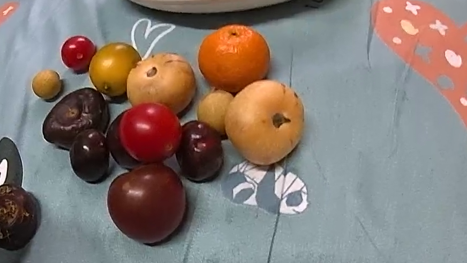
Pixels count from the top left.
To swap the orange at [233, 60] and the small red tomato at [150, 128], which way should someone at the camera slide the orange at [233, 60], left or right? -> left
To slide the small red tomato at [150, 128] to the horizontal centre of the photo, which way should it move, right or left? -> right
